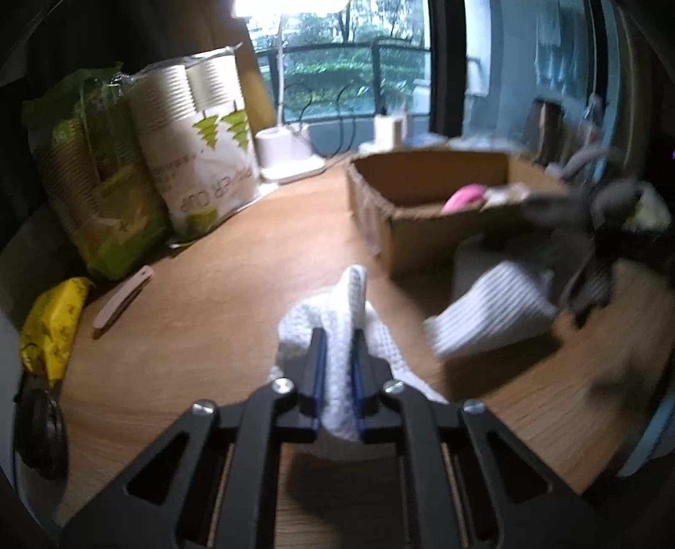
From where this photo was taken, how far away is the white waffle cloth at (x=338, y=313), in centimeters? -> The distance from the camera to the white waffle cloth at (x=338, y=313) is 11.9 centimeters.
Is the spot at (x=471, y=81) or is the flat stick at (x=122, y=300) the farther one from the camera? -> Of the spot at (x=471, y=81) and the flat stick at (x=122, y=300), the more distant from the viewpoint is the spot at (x=471, y=81).
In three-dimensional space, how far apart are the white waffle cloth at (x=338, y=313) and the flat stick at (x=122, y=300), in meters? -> The straight-line distance between the white waffle cloth at (x=338, y=313) and the flat stick at (x=122, y=300) is 0.243 meters.
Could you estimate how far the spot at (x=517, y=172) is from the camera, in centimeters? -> Looking through the camera, the spot at (x=517, y=172) is about 28.7 centimeters away.
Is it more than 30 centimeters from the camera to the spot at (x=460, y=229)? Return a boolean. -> False
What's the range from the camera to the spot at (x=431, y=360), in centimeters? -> In this image, the depth of the spot at (x=431, y=360) is roughly 16.5 centimeters.
